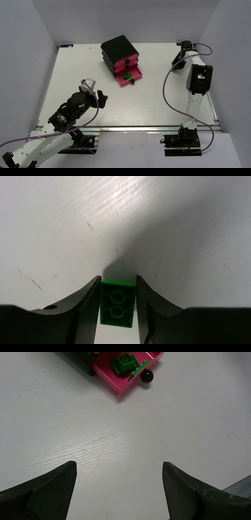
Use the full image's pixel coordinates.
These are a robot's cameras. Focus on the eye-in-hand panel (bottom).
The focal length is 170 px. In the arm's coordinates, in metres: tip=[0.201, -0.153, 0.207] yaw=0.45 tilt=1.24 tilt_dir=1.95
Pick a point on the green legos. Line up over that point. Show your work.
Green legos: at (125, 363)
Going straight down, the gripper lands at: (99, 489)
Offset right in the image ≈ 0.038 m
Offset up in the image ≈ 0.269 m
Image right, in the arm's axes = (cos(yaw), sin(yaw)) = (cos(0.45), sin(0.45)) = (0.900, 0.435)
Image up, in the arm's axes = (-sin(yaw), cos(yaw)) = (-0.435, 0.900)
Move = offset right × image right + offset up × image up = 0.038 × (0.900, 0.435) + 0.269 × (-0.435, 0.900) = (-0.083, 0.259) m
Target = tip + move = (0.201, -0.153) + (-0.083, 0.259) = (0.118, 0.106) m
Length of the move = √((-0.083)² + 0.259²) = 0.272 m
Already lined up (within 0.02 m)? 0.272 ≥ 0.02, so no
